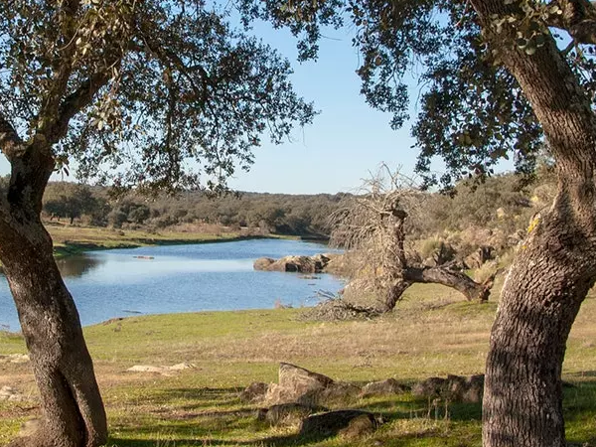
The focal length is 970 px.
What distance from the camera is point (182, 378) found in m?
20.9

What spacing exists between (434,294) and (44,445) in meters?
42.4

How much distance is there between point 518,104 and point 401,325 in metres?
22.6

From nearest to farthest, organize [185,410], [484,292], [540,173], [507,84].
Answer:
[507,84] → [185,410] → [484,292] → [540,173]

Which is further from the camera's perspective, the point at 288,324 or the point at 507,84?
the point at 288,324

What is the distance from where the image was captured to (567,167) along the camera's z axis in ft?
24.1

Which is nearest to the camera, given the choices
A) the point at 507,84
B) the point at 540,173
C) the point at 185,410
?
the point at 507,84

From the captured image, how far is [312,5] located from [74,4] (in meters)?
2.27

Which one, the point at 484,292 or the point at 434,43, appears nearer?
the point at 434,43

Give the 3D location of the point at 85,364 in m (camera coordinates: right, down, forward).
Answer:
(-2.73, 1.80, 12.46)

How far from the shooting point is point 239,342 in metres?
31.8

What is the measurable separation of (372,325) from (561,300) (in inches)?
1103

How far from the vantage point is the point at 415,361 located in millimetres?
23535

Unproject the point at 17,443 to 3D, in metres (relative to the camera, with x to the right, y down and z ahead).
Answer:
(-3.55, 2.78, 12.25)

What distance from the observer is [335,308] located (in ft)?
124

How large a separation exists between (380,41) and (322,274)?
2472 inches

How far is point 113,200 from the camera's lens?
625 inches

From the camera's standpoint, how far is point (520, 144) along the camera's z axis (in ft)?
43.9

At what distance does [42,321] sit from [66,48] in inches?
163

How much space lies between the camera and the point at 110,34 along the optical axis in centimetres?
840

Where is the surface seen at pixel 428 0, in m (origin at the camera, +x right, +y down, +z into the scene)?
(1.72, -3.00, 13.22)

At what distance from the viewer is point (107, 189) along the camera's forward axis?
16545 mm
